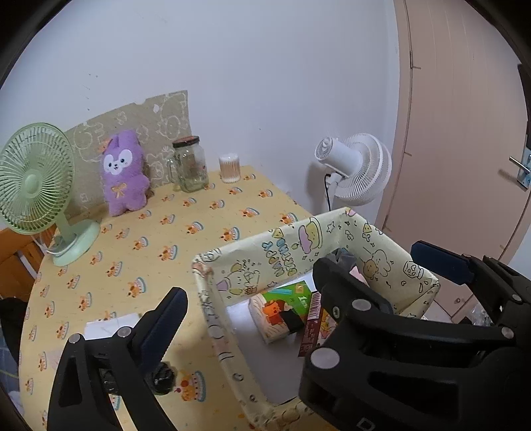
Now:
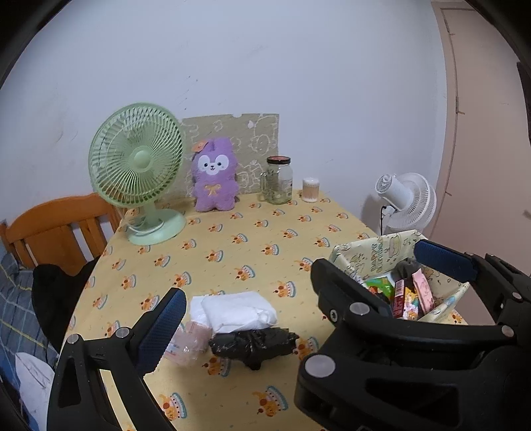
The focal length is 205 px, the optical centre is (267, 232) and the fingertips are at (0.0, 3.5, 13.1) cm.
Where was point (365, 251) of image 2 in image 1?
[252, 255]
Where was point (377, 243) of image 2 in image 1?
[272, 239]
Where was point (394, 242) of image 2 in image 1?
[308, 231]
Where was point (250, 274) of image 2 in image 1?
[141, 288]
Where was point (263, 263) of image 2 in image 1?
[157, 272]
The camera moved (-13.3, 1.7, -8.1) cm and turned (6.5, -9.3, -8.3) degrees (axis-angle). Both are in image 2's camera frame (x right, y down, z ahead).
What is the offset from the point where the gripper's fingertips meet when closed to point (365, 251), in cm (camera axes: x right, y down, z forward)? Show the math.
Same point in image 1: (252, 255)
Lens distortion: too large to triangulate
Depth ~ 27.9 cm
Right of the camera ~ 14.5 cm
Down from the camera ~ 2.8 cm
From the fingertips = (right, down, depth) - fingertips = (14.5, 2.8, 27.9) - (0.0, 3.5, 13.1) = (14.5, -0.7, 14.8) cm
Between the fingers? no
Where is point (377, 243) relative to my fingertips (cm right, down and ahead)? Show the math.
Same point in image 1: (272, 239)
Lens distortion: too large to triangulate
Depth ~ 28.1 cm
Right of the camera ~ 16.7 cm
Down from the camera ~ 1.7 cm
From the fingertips = (right, down, depth) - fingertips = (16.7, 1.7, 28.1) - (0.0, 3.5, 13.1) = (16.7, -1.8, 15.0) cm
Between the fingers? no
